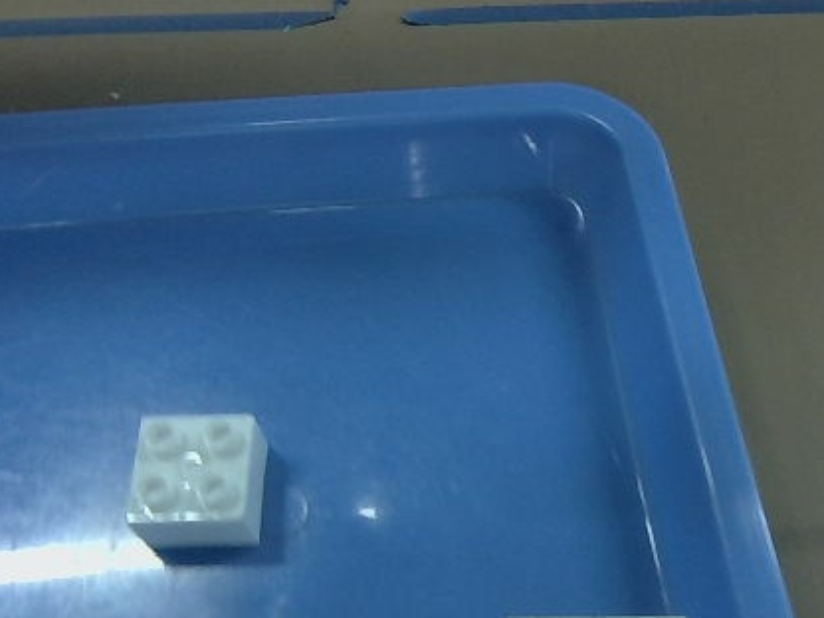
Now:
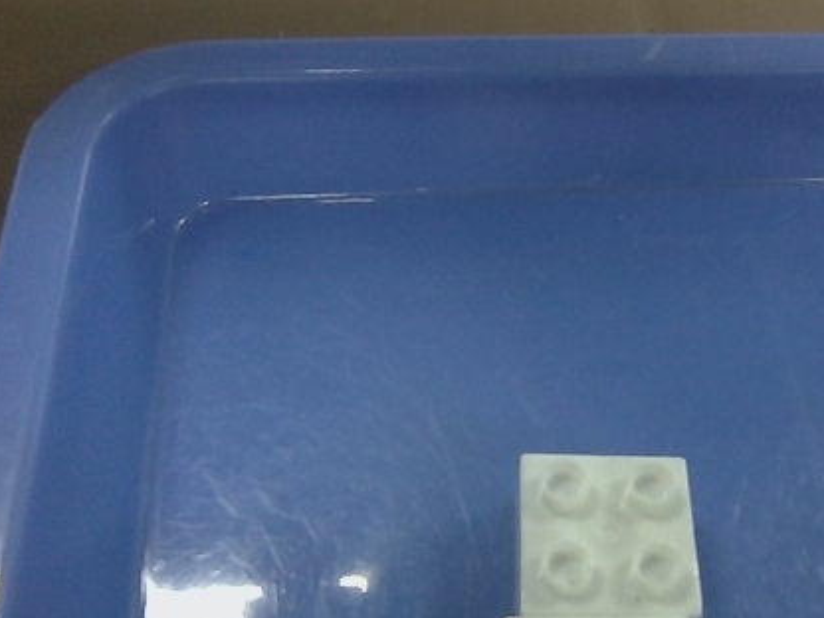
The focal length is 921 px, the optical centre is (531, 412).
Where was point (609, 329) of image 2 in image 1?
[258, 318]
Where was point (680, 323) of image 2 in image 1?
[311, 312]
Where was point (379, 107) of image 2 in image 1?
[88, 162]
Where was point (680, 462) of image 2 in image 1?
[254, 414]
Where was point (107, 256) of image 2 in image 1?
out of view
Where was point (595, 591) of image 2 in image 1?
[179, 499]
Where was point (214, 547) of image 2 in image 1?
out of view
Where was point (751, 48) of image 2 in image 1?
[367, 104]
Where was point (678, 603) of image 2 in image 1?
[231, 505]
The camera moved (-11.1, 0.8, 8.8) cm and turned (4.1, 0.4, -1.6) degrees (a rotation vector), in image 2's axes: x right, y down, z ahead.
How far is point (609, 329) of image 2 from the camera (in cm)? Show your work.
Same point in image 1: (258, 318)
Lens distortion: small
With the camera's turn undone = (258, 318) rotated by (-4.1, -0.4, 1.6) degrees = (254, 376)
Disparity in x = 254 - 609 = -355 px
Pixels from centre = 254 - 531 = -277 px
Depth = (focal length * move right - pixels from centre * move ahead) / disparity = (921 * (-11.1) - (-277) * 8.8) / (-355) = (-10223.1 - (-2437.6)) / (-355) = -7785.5 / (-355) = 21.9 cm
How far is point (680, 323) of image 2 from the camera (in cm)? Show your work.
Same point in image 1: (311, 312)
Lens distortion: small
With the camera's turn undone = (311, 312) rotated by (-4.1, -0.4, 1.6) degrees = (307, 372)
Disparity in x = 307 - 680 = -373 px
Pixels from centre = 307 - 531 = -224 px
Depth = (focal length * move right - pixels from centre * move ahead) / disparity = (921 * (-11.1) - (-224) * 8.8) / (-373) = (-10223.1 - (-1971.2)) / (-373) = -8251.9 / (-373) = 22.1 cm
